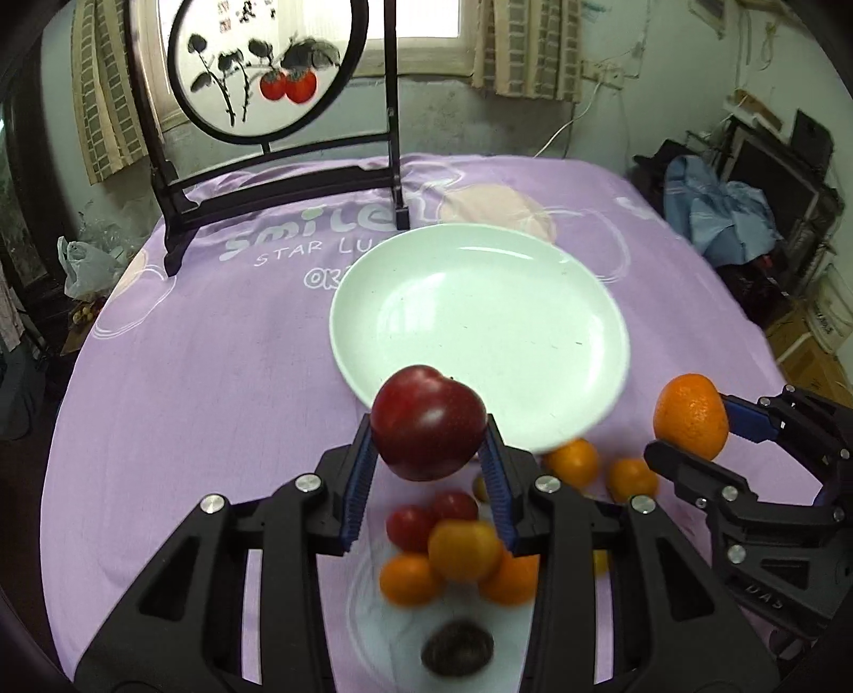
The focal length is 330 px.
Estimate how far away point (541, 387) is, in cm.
24.7
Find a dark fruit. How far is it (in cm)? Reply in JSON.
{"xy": [427, 419], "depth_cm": 9.5}
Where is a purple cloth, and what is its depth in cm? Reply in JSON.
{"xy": [206, 383], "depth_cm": 24.7}
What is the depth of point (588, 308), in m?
0.289
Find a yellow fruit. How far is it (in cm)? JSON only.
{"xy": [463, 549], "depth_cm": 13.8}
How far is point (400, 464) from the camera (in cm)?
9.8
